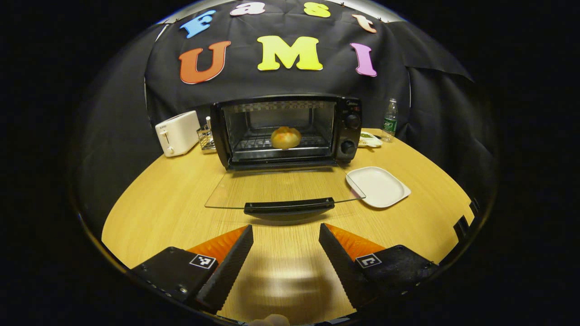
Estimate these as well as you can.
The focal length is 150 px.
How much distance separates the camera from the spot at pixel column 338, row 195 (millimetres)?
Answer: 263 mm.
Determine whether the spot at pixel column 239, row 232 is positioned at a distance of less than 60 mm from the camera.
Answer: Nope.
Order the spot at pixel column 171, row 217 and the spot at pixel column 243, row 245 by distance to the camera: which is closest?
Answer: The spot at pixel column 243, row 245.
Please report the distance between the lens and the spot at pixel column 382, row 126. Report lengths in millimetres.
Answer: 774 mm.
